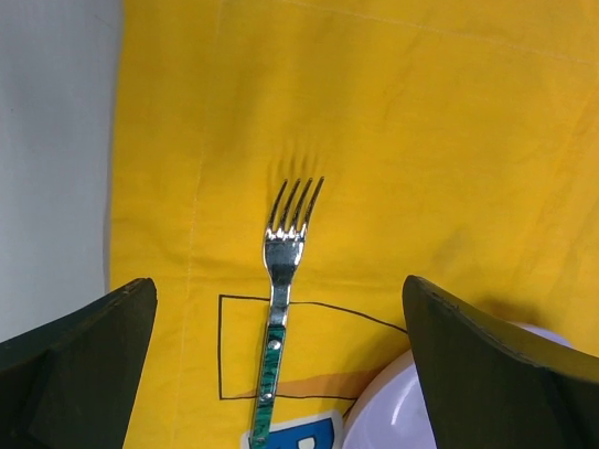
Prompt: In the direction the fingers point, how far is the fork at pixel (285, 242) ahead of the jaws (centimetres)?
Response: 7.2

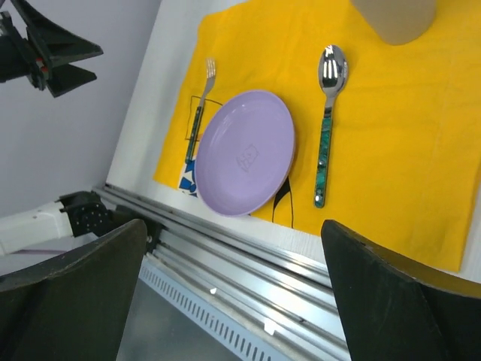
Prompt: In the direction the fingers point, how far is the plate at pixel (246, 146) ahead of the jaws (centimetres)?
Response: 26.9

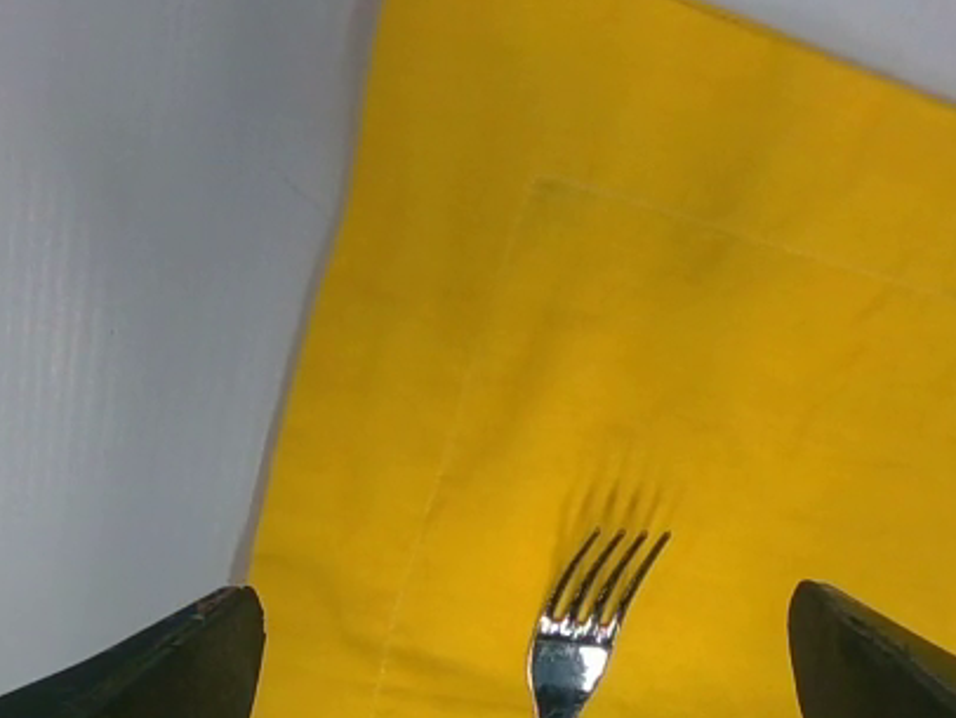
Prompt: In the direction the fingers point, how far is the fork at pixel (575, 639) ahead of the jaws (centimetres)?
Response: 5.5

